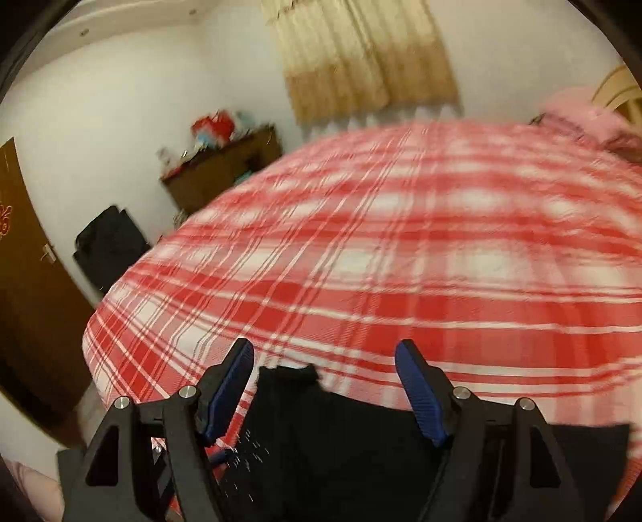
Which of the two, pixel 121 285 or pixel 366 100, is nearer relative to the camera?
pixel 121 285

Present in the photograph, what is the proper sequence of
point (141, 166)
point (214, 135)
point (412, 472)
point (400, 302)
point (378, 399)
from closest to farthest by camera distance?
1. point (412, 472)
2. point (378, 399)
3. point (400, 302)
4. point (141, 166)
5. point (214, 135)

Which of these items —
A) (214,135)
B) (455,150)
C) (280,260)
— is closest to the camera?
(280,260)

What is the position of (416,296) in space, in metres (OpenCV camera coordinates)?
(0.088, 0.019, 0.223)

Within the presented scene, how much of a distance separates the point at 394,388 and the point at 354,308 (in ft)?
0.306

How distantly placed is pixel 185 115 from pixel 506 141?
262.7 cm

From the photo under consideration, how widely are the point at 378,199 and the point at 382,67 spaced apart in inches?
73.38

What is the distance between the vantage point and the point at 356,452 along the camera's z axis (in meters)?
0.127

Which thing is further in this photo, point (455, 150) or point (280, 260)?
point (455, 150)

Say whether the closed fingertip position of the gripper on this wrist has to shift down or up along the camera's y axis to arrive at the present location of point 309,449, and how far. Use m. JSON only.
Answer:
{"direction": "down", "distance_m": 0.082}

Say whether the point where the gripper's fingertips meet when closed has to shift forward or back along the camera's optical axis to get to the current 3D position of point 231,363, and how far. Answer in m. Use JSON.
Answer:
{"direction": "back", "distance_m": 0.041}

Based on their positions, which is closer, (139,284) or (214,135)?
(139,284)

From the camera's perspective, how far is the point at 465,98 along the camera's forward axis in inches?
52.21

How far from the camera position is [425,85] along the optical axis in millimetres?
1374

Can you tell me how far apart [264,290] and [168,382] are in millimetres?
174

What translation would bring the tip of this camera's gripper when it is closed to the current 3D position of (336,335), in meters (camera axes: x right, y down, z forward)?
(0.010, 0.018, 0.090)

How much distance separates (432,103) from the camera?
1.496 m

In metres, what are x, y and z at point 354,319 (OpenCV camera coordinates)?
(0.029, 0.041, 0.228)

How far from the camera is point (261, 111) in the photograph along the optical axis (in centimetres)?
213.9

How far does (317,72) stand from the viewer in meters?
1.619

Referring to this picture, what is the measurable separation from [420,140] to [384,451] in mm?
860

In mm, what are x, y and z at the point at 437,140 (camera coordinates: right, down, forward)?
(378, -446, 662)

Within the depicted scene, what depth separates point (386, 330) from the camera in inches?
8.08

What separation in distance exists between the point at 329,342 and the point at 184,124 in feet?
8.640

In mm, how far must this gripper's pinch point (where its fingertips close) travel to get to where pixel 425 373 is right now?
60

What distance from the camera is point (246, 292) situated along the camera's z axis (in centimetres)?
30.9

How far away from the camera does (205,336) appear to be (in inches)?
10.61
